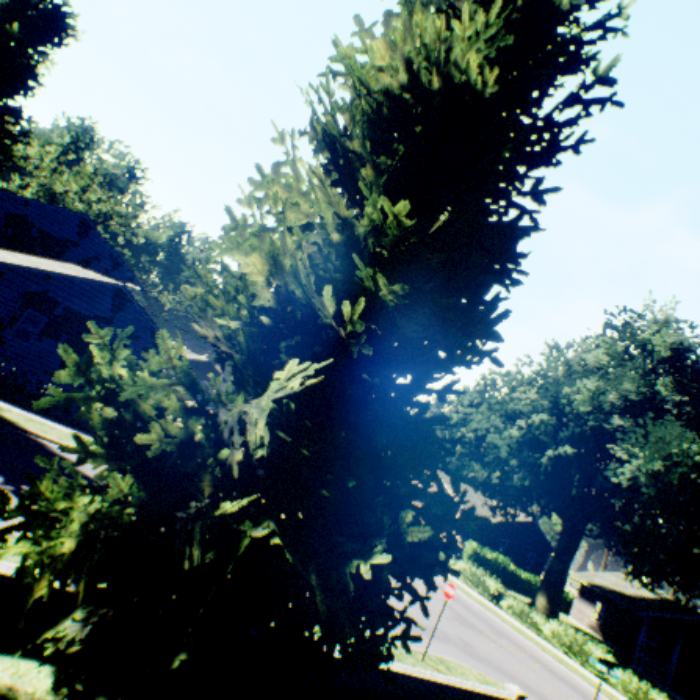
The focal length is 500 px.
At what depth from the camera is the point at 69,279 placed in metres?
24.8

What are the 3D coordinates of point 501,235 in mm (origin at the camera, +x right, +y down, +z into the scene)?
(2540, -1931, 8194)

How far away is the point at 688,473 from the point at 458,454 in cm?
1775

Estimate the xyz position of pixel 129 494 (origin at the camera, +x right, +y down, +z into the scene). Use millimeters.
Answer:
(-2635, 1694, 6192)

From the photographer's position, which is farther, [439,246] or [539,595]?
[539,595]

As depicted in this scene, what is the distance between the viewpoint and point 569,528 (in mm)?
36805

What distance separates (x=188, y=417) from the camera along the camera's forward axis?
6.58m

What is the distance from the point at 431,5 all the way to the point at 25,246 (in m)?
31.5

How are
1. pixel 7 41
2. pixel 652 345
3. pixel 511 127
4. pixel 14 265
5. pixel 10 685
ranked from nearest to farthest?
pixel 10 685, pixel 511 127, pixel 7 41, pixel 14 265, pixel 652 345

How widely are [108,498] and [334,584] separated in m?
2.77

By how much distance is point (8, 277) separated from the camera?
75.0 ft

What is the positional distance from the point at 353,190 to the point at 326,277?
2423mm

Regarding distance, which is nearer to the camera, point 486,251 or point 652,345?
point 486,251

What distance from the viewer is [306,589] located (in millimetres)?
6231

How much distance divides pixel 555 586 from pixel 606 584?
15526mm

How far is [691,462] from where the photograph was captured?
972 inches

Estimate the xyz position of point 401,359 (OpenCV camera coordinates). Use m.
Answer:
(0.76, 0.11, 7.29)

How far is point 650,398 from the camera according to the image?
36692mm

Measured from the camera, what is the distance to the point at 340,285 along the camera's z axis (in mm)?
8355

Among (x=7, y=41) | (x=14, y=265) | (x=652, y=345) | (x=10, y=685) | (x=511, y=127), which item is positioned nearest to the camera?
(x=10, y=685)

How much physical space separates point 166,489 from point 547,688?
19585mm

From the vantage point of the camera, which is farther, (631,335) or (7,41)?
(631,335)

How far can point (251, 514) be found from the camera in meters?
6.39
